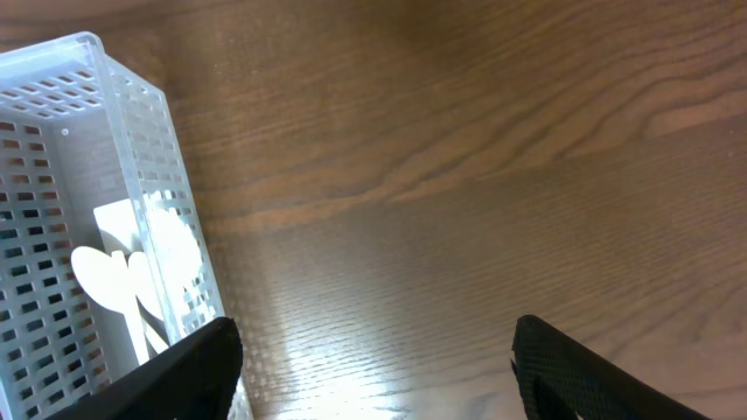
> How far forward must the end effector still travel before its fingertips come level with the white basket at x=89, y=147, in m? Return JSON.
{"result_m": 0.236}
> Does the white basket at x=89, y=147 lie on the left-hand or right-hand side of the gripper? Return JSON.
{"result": "left"}
